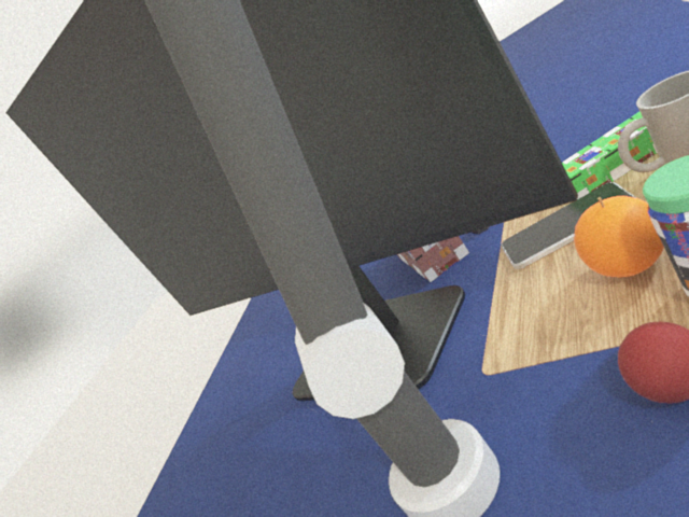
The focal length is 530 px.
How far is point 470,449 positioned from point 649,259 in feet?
0.78

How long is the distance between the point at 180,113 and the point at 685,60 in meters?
0.75

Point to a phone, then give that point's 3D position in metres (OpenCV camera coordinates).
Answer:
(554, 228), at (0.251, -0.035, 0.637)

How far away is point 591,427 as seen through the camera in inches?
15.90

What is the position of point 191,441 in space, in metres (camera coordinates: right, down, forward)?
(-0.223, 0.265, 0.775)

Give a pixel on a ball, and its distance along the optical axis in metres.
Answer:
[657, 361], 0.355 metres

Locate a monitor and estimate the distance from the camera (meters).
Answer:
(363, 121), 0.474 meters

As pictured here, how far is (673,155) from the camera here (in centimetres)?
56.9

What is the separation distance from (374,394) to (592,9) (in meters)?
1.42

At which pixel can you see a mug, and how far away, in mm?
[661,123], 553 mm

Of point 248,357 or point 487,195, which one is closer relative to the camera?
point 487,195

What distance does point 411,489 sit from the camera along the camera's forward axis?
16.18 inches

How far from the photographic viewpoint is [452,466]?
40.2cm

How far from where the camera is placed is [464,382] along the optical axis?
52.7 cm

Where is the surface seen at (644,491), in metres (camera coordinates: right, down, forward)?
(0.193, 0.150, 0.343)

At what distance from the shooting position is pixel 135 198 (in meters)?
0.70

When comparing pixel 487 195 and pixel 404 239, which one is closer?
pixel 487 195

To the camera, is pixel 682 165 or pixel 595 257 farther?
pixel 595 257

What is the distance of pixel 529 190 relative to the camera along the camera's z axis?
445mm

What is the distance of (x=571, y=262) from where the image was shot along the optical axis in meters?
0.58

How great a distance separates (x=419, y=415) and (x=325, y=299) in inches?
4.64
